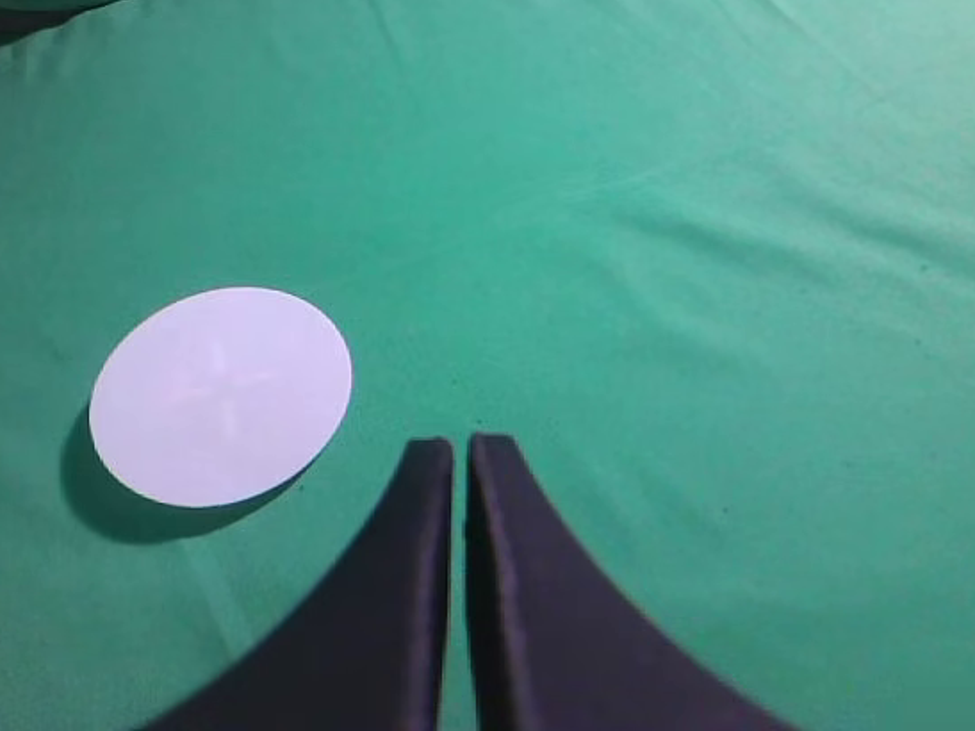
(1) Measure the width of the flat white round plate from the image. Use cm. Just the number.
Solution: 11.9
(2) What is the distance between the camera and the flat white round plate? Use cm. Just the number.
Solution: 40.6
